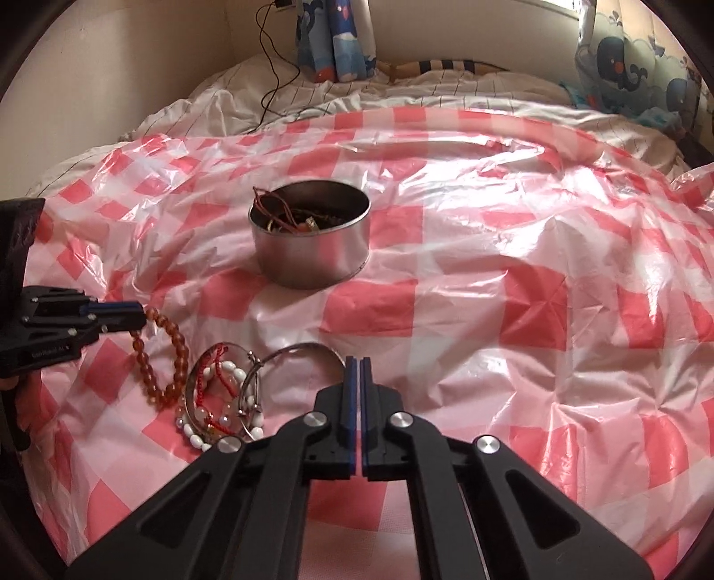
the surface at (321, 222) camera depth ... 0.240 metres.
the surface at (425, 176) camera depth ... 0.288 metres.
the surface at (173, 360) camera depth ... 0.177 metres.
